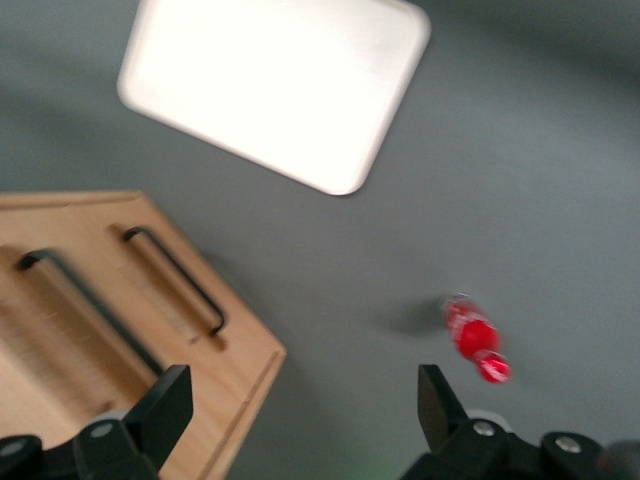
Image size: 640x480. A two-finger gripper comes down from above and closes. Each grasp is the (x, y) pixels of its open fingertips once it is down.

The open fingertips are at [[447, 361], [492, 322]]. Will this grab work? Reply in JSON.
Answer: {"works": false, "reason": "misses"}

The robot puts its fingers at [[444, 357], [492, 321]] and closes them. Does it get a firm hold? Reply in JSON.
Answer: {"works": false, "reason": "misses"}

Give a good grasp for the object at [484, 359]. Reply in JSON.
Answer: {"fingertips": [[463, 382], [510, 334]]}

